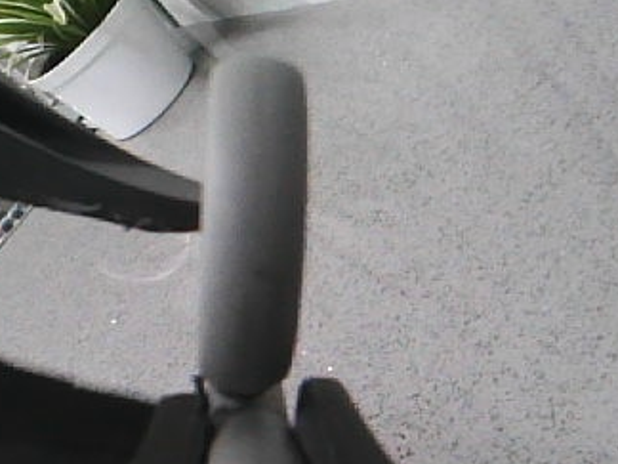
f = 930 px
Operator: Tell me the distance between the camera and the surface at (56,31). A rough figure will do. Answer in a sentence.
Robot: It's roughly 110 centimeters from the lens.
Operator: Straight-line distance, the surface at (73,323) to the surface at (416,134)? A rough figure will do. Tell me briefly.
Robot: Somewhere around 39 centimeters.
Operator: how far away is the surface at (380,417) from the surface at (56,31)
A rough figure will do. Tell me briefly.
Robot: Approximately 75 centimeters.
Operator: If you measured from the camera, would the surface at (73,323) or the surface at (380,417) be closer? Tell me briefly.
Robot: The surface at (380,417), by the look of it.
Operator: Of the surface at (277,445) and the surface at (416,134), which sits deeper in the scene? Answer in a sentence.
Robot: The surface at (416,134), it's more distant.
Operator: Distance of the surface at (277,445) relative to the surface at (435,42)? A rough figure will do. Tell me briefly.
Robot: Just about 72 centimeters.
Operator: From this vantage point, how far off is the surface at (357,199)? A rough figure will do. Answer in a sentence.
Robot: The camera is 70 centimeters from the surface at (357,199).
